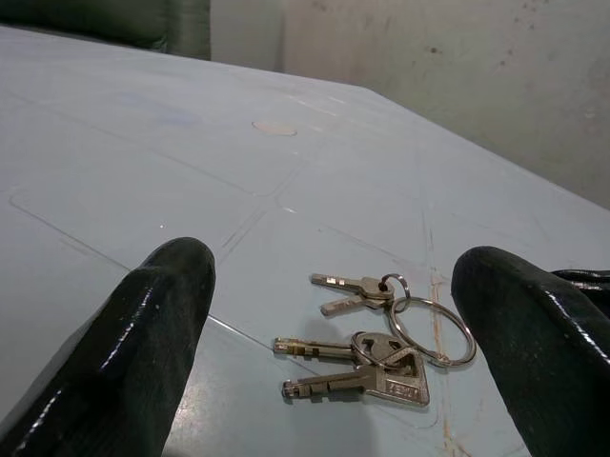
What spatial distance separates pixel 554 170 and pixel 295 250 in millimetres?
819

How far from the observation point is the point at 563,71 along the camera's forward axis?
31.88 inches

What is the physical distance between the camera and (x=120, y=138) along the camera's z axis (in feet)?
0.973

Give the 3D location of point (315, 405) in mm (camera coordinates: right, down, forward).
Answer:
(2, 61, 134)

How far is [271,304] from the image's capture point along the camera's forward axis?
174 mm

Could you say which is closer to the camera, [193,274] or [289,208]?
[193,274]

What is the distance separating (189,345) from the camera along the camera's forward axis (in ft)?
0.280

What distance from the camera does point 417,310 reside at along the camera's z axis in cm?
19.5

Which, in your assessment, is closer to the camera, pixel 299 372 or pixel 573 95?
pixel 299 372

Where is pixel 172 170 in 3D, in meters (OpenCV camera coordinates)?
(-0.096, -0.040, 0.269)

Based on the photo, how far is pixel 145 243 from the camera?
0.621 feet

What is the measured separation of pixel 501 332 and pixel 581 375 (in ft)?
0.071

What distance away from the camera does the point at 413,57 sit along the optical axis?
1.014 m

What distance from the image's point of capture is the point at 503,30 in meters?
0.848

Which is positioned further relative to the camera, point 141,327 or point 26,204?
point 26,204

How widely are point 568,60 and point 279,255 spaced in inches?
35.07

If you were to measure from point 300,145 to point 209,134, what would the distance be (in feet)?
0.304

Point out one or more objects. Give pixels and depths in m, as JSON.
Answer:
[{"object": "keys", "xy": [366, 367], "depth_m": 0.149}]
